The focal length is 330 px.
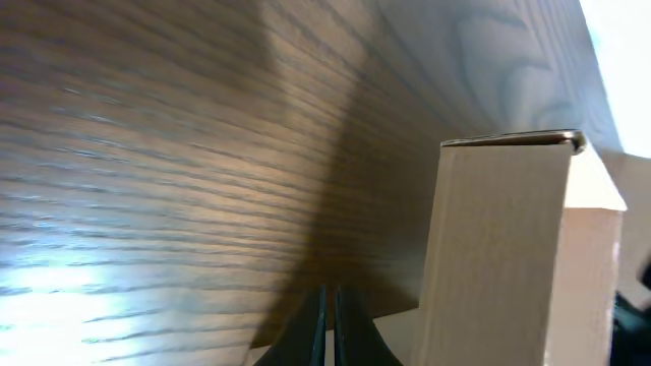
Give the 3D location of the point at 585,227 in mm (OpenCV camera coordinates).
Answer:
(176, 30, 224)

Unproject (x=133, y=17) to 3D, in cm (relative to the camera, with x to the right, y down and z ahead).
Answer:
(-5.6, -4.8, 9.5)

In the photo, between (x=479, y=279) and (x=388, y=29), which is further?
(x=388, y=29)

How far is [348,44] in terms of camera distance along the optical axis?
14.9 cm

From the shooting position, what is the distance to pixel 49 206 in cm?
9.7

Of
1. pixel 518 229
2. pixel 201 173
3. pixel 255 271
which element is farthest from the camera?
pixel 255 271

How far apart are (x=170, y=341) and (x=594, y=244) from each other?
0.262 metres

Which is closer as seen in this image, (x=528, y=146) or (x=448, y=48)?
(x=528, y=146)

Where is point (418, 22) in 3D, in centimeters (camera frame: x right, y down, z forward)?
(4.8, -8.5, 17.3)

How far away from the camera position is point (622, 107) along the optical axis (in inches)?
21.24

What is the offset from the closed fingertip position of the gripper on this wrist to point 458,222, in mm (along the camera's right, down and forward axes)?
(41, -22, 6)

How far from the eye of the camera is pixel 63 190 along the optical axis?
98 mm

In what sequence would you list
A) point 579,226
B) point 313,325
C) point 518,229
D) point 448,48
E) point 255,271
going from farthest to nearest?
point 579,226 → point 448,48 → point 255,271 → point 518,229 → point 313,325

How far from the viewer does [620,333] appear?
263 mm

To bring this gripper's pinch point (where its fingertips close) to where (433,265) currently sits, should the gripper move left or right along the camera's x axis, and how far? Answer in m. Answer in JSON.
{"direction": "right", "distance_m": 0.035}

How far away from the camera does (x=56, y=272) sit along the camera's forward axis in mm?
105

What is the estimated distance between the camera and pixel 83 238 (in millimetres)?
106

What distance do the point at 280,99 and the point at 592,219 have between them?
0.225m

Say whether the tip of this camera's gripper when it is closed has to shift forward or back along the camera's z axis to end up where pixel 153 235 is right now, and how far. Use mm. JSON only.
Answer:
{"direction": "forward", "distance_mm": 26}

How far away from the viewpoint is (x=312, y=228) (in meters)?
0.176

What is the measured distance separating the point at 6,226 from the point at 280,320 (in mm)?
130

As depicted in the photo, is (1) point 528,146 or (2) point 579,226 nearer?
(1) point 528,146

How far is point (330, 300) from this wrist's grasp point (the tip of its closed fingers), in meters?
0.119

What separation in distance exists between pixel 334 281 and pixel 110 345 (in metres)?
0.118

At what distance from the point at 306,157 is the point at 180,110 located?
0.198 ft

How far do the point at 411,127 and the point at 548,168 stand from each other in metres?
0.119

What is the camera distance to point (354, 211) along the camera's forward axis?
0.635 feet
